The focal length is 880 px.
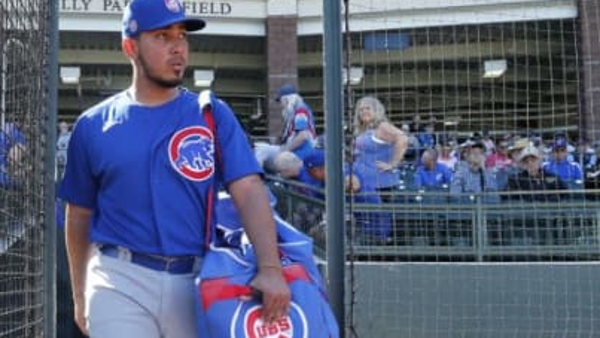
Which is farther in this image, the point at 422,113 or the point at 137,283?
the point at 422,113

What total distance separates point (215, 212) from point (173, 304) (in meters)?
0.38

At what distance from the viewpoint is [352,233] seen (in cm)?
377

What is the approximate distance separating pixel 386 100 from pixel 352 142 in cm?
116

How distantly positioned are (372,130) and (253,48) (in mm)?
16169

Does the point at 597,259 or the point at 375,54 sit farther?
the point at 597,259

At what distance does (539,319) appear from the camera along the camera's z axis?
7.81 meters

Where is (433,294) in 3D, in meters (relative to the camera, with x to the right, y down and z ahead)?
(1.19, 1.11, 7.69)

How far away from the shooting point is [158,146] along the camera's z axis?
308 cm

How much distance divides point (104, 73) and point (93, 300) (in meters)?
17.7

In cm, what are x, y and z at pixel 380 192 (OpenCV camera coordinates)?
(58, 17, 627)

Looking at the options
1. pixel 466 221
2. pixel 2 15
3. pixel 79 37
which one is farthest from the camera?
pixel 79 37

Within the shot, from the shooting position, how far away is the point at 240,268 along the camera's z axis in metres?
2.93

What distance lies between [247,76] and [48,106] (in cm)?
1805

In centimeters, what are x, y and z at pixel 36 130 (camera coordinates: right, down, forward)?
(-100, -15, 337)

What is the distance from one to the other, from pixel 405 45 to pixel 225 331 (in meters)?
2.31

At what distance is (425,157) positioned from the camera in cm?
621

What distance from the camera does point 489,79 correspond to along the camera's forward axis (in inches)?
207

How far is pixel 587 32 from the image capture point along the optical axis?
637cm

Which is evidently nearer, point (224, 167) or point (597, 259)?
point (224, 167)

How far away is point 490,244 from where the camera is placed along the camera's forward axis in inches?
297

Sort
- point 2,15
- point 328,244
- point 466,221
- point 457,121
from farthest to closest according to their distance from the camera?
point 466,221 > point 457,121 > point 328,244 > point 2,15

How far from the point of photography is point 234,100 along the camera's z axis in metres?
18.7
